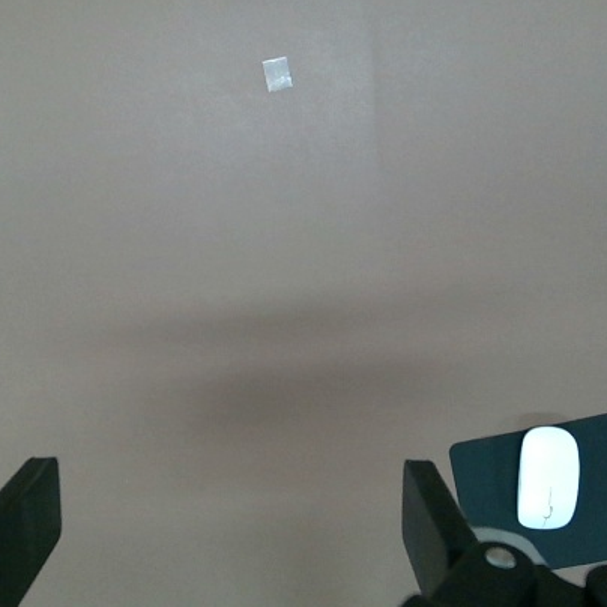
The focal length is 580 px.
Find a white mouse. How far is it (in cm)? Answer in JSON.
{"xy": [550, 449], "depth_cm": 58.6}
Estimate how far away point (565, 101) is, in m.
0.55
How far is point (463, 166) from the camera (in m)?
0.57
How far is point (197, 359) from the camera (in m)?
0.61
